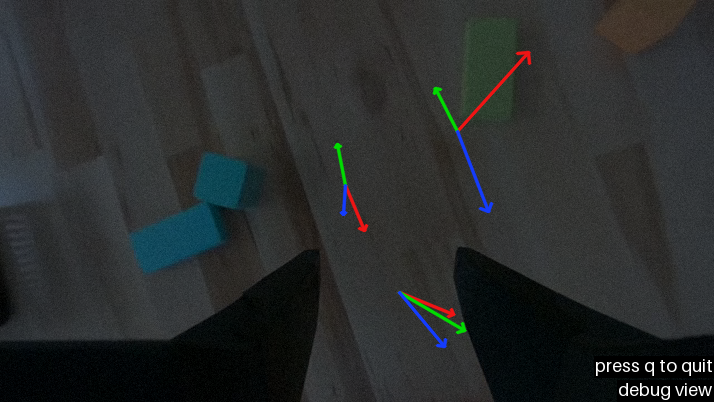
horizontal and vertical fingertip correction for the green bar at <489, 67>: 6.8cm to the right; 5.9cm up.
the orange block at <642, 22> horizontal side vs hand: Right.
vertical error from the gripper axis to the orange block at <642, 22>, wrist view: 8.3cm up.
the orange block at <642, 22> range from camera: 20.1cm.
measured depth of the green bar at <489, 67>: 22.0cm.
